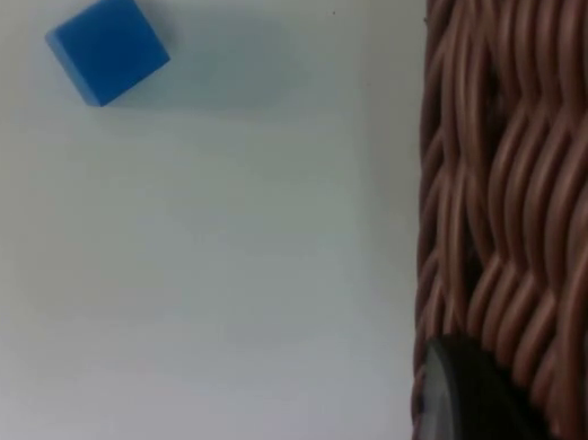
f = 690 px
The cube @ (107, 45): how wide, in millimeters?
Roughly 34 mm

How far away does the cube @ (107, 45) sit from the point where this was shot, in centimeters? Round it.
Roughly 24 cm

